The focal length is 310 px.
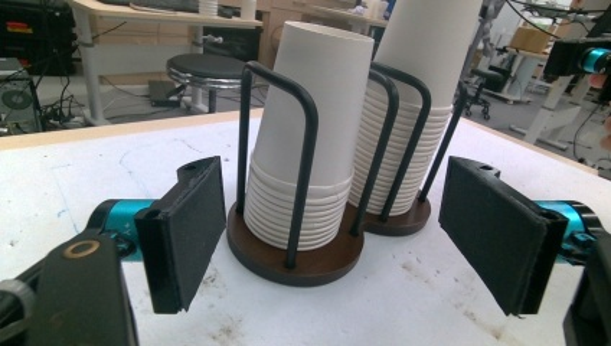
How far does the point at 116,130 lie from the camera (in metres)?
0.354

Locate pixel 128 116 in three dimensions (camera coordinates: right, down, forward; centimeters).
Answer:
(-100.7, -32.3, 177.3)

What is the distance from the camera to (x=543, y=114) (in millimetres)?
2323

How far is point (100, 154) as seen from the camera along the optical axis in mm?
298

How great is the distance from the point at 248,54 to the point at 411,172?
2762mm

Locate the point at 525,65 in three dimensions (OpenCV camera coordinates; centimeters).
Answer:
(249.5, -121.6, 352.2)

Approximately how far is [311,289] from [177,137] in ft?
0.793

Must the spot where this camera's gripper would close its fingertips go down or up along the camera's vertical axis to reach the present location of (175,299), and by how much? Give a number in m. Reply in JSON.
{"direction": "down", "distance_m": 0.023}

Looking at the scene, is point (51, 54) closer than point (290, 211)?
No

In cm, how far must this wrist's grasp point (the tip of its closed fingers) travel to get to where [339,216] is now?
11.9

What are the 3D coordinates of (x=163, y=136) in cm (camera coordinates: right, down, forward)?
(-16.1, -4.1, 35.4)

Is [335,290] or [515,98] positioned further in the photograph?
[515,98]

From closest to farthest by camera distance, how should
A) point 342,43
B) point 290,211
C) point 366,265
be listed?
1. point 342,43
2. point 290,211
3. point 366,265

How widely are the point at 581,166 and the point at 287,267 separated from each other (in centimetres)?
62.2

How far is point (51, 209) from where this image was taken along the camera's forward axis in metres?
0.226

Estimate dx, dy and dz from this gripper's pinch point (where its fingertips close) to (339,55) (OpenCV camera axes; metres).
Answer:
(0.008, -0.070, 0.053)

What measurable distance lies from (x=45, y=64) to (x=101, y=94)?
0.439m

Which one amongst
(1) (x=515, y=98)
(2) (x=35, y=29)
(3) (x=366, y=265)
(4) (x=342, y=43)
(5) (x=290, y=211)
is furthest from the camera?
(1) (x=515, y=98)

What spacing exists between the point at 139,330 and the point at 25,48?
8.454 ft

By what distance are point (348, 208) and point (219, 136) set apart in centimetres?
19.2

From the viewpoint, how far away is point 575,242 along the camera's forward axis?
2.68 inches

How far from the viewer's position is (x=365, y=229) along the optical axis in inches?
10.58

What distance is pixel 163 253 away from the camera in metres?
0.070

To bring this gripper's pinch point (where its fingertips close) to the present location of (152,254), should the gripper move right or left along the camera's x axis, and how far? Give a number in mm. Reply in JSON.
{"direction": "left", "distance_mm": 44}

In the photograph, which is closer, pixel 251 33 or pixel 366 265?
pixel 366 265

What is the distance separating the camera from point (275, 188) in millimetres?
201

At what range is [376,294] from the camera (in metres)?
0.214
